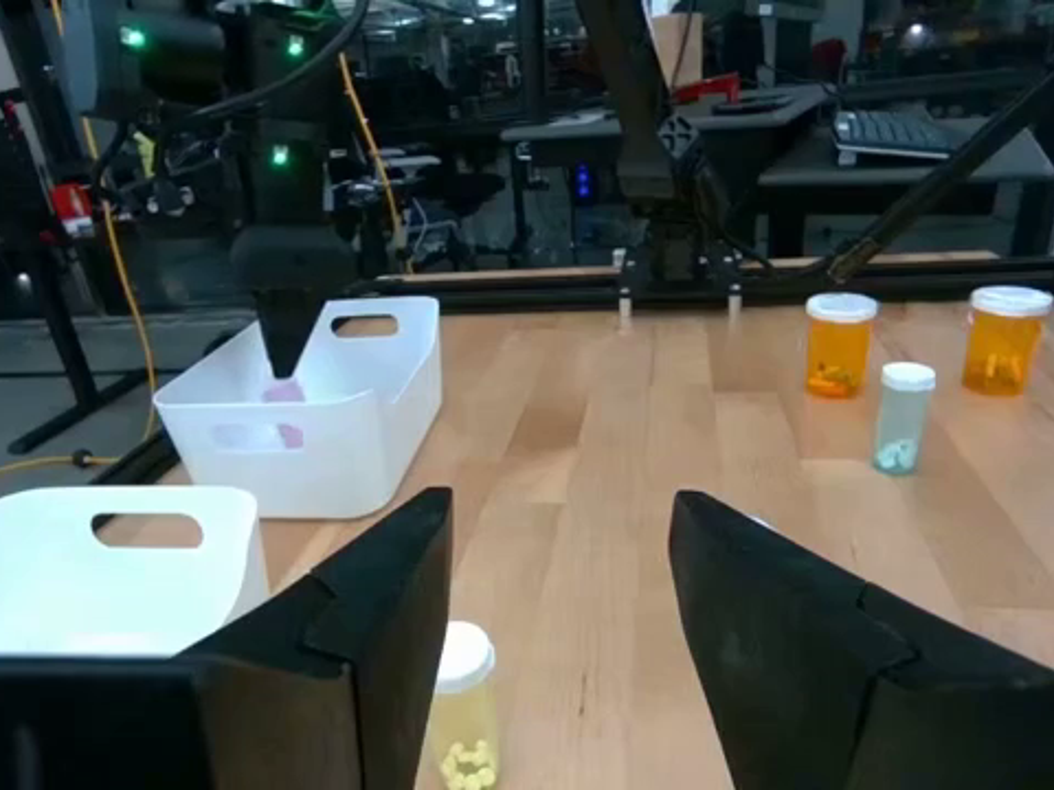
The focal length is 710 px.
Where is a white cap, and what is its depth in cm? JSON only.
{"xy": [468, 655], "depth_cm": 24.4}
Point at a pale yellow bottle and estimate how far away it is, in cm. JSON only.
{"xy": [464, 734], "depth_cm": 25.2}
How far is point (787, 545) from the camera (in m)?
0.085
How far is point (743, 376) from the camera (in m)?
0.572
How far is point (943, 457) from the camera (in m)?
0.436
